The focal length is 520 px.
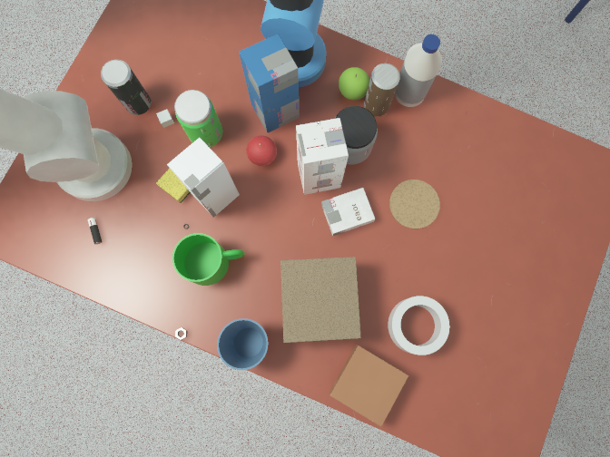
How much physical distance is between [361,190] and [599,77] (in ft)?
4.606

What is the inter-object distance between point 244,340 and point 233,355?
4.4cm

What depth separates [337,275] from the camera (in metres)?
0.923

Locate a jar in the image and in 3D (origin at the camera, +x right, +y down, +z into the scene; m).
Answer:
(198, 117), at (-0.190, -0.199, 0.939)

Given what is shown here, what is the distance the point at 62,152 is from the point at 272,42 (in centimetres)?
38.4

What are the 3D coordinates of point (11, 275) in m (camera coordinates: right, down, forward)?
(-0.950, 0.152, 1.743)

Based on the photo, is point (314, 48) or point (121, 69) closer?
point (121, 69)

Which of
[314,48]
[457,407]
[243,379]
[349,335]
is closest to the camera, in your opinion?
[349,335]

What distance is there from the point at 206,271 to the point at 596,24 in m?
1.811

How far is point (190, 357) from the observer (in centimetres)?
169.2

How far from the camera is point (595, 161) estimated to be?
106.1cm

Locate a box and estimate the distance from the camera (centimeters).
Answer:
(204, 177), 84.0 centimeters

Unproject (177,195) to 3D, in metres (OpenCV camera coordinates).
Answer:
(-0.246, -0.064, 1.019)

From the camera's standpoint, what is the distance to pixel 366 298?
1007 mm

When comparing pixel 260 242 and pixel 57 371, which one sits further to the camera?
pixel 57 371

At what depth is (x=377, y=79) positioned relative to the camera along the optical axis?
951 millimetres

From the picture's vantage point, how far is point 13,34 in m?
1.904

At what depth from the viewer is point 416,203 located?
104.0 centimetres

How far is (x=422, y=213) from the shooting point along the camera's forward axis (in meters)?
1.036
